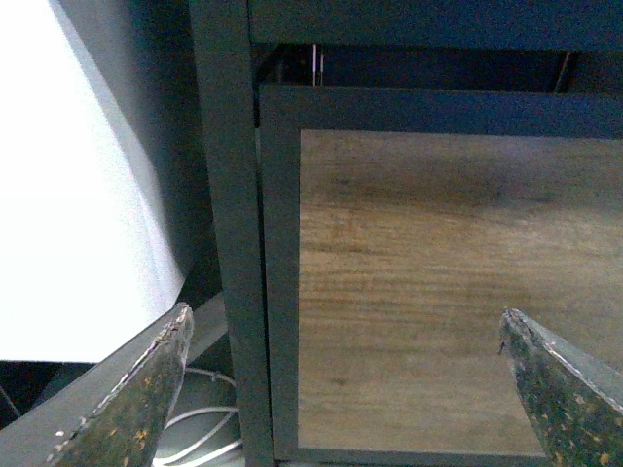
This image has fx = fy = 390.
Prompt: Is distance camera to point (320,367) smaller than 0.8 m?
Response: yes

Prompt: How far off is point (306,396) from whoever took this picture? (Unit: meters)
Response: roughly 0.405 m

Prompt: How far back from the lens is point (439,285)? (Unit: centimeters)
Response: roughly 32.0 cm

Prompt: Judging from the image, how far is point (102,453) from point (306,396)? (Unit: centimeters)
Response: roughly 36.5 cm

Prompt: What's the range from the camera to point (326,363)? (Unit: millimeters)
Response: roughly 376 mm

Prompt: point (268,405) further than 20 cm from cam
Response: yes

